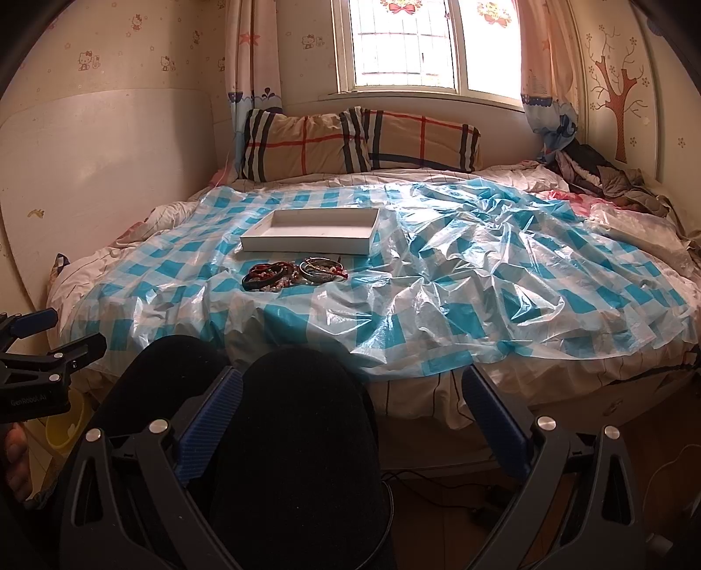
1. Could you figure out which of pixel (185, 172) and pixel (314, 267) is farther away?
Pixel (185, 172).
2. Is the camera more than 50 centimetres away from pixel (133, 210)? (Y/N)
Y.
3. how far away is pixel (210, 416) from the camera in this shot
7.9 centimetres.
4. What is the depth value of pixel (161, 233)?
74.5 centimetres.
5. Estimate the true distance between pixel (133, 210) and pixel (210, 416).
116.2 centimetres.
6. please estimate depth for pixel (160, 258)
53.6 centimetres.
